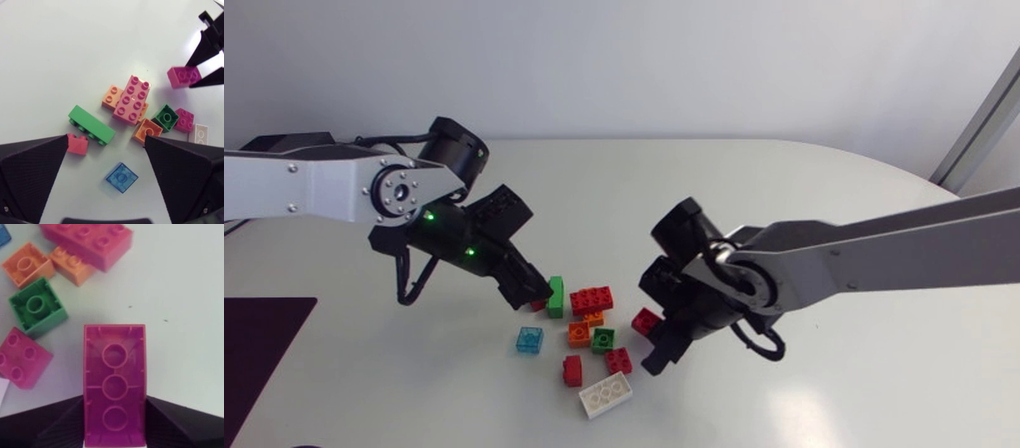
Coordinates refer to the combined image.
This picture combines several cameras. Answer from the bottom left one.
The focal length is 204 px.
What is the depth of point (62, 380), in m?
0.139
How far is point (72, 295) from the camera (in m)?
0.153
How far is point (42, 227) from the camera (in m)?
0.123
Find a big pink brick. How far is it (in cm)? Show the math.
Pixel: (114, 370)
Edges: (84, 385), (145, 385)
Size in pixels = 145 - 84 = 61 px
Real size ≈ 3.1 cm
Distance = focal length * real size / size in pixels = 204 * 3.1 / 61 = 10.4 cm
